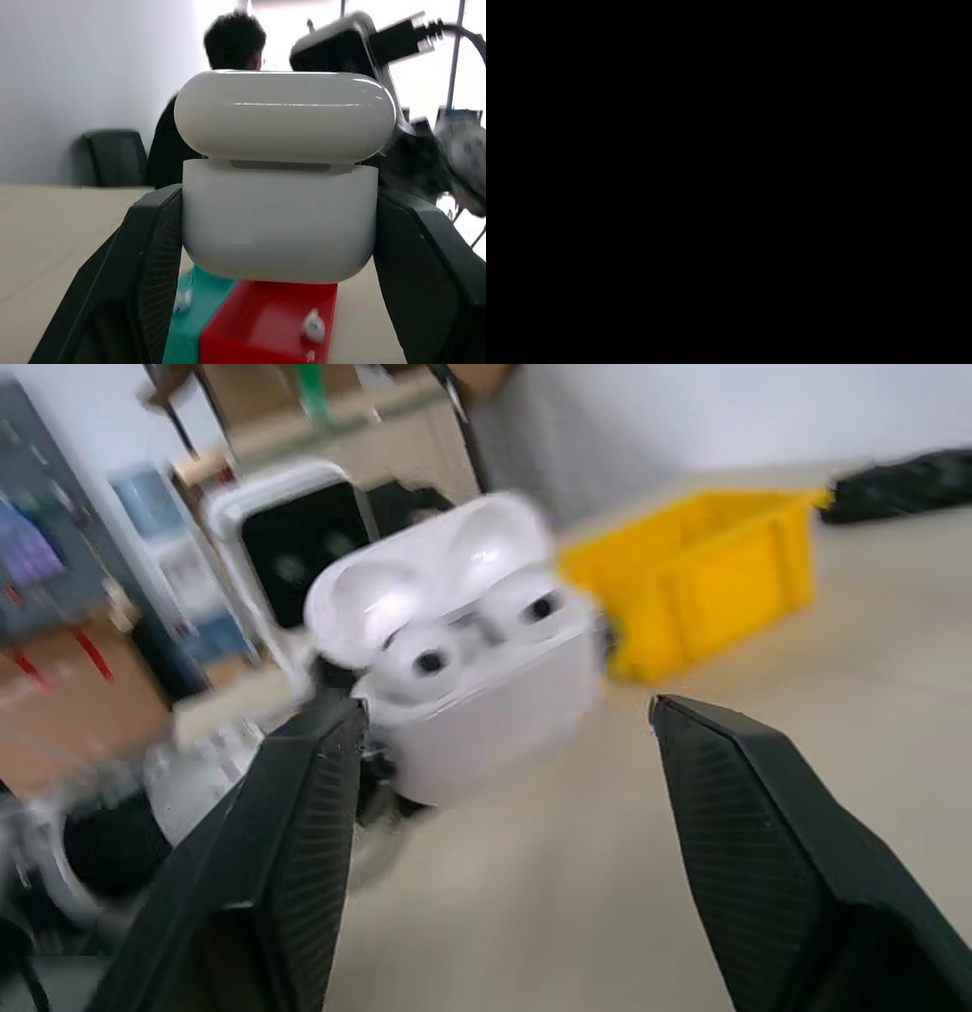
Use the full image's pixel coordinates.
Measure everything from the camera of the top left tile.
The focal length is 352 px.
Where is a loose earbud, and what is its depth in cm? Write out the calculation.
Position in the image: (313, 322)
Edge pixels: (302, 326), (324, 326)
Apparent size = 324 - 302 = 22 px
Real size ≈ 1.7 cm
Depth = focal length * real size / apparent size = 352 * 1.7 / 22 = 27.2 cm
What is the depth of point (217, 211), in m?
0.09
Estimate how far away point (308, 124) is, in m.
0.08
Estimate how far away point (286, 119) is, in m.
0.08
